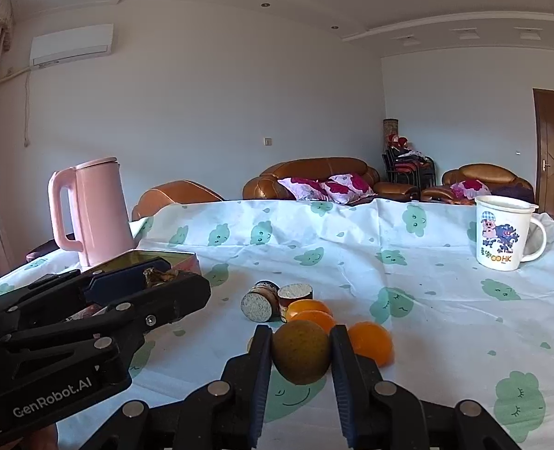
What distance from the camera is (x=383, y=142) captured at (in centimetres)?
449.9

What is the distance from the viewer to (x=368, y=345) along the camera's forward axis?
18.1cm

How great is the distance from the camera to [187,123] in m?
2.586

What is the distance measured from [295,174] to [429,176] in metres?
2.258

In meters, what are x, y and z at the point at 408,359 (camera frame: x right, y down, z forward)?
(0.102, 0.103, 0.185)

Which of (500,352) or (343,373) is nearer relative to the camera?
(343,373)

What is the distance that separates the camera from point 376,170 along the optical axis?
13.856 feet

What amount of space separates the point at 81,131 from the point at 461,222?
8.799ft

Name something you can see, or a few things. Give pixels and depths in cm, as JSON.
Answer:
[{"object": "greenish-brown round fruit", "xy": [300, 351], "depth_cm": 9.9}]

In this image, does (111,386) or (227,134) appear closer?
(111,386)

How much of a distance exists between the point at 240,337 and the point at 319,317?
0.295 ft

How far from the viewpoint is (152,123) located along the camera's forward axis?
7.778ft

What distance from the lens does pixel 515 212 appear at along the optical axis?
0.922 feet

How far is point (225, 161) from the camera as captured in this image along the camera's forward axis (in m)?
2.890

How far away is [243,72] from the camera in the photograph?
2.864m

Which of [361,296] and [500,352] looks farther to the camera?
[361,296]

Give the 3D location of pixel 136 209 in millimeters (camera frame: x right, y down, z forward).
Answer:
(-1030, -140, 1919)

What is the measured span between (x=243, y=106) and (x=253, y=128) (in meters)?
0.275
